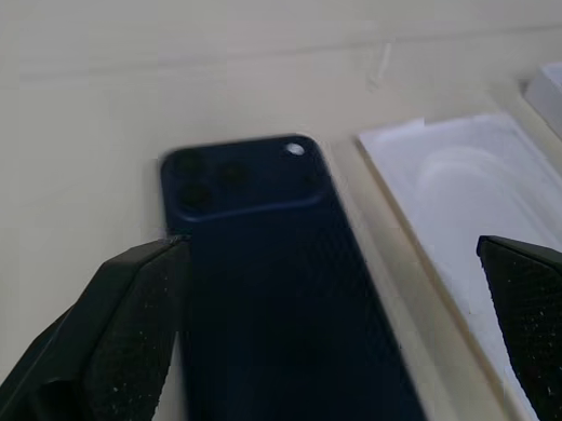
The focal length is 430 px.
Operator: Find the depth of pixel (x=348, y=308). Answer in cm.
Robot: Close to 16.3 centimetres.
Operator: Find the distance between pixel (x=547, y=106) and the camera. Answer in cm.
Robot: It's roughly 25.4 centimetres from the lens.
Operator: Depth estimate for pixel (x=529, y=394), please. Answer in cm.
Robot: 7.9 centimetres, roughly.
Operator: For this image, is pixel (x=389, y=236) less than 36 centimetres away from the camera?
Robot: yes
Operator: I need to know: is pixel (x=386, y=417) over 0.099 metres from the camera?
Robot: yes
